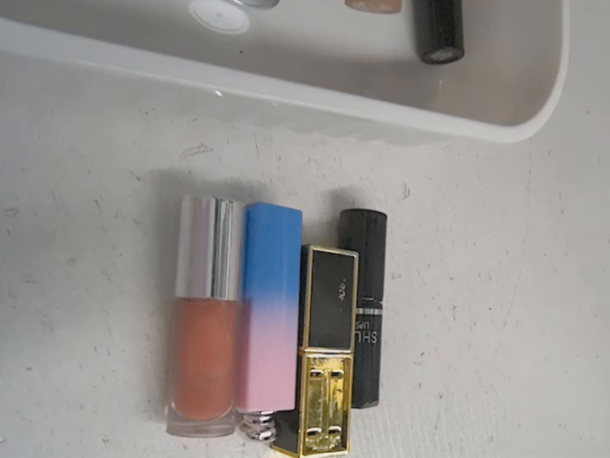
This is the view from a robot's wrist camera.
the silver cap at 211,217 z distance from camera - 7.8 inches
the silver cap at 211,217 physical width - 0.8 inches
